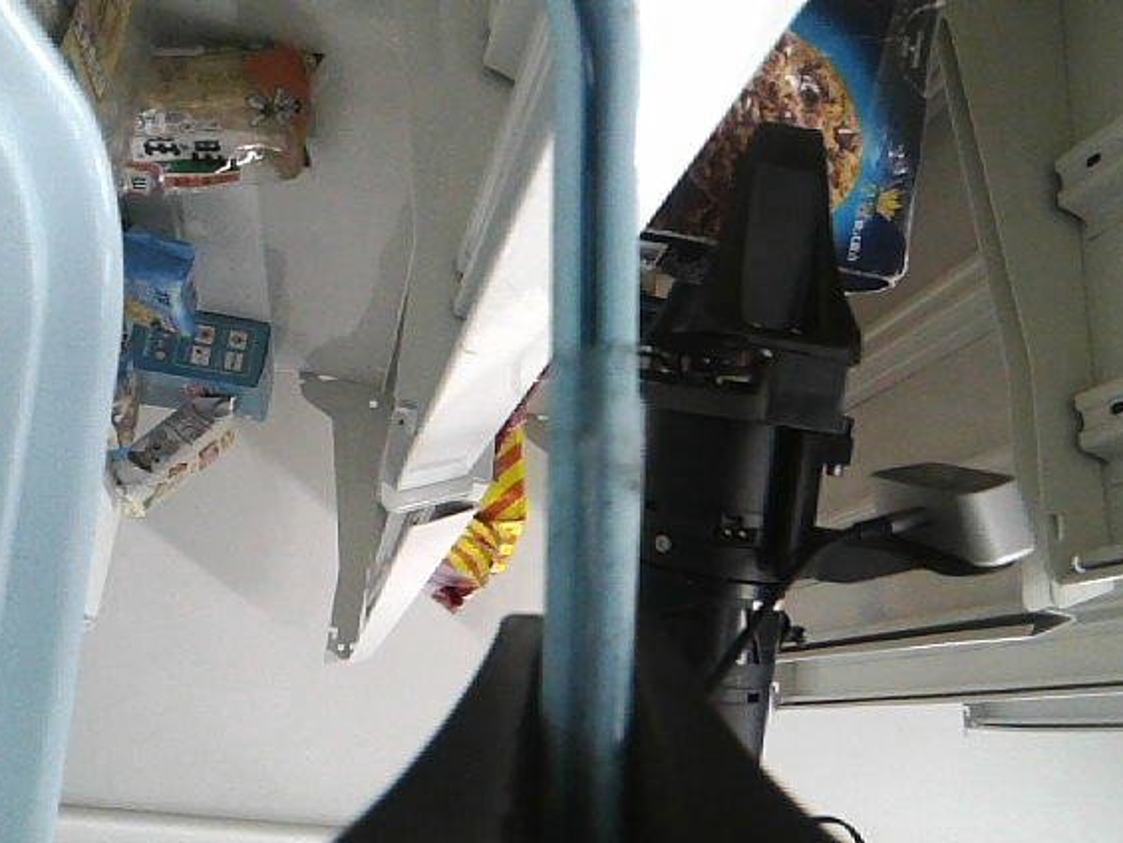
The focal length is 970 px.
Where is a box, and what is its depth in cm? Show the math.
Pixel: (225, 358)
Edge pixels: (196, 397), (208, 312)
Apparent span = √((208 - 196)² + (397 - 312)²) = 86 px
Real span ≈ 10.1 cm
Distance from the camera = focal length · real span / apparent span = 970 · 10.1 / 86 = 113.9 cm
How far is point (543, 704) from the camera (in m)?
0.093
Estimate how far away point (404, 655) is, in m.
1.375
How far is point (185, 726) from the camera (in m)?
1.286
